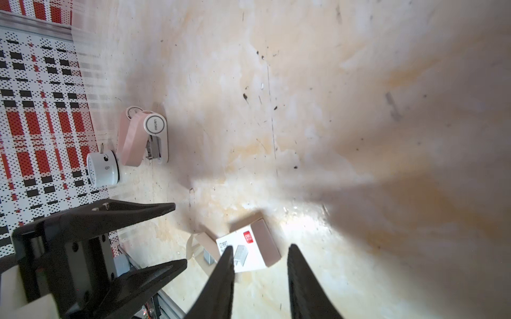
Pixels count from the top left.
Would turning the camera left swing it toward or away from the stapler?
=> toward
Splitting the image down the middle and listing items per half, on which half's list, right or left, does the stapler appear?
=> left
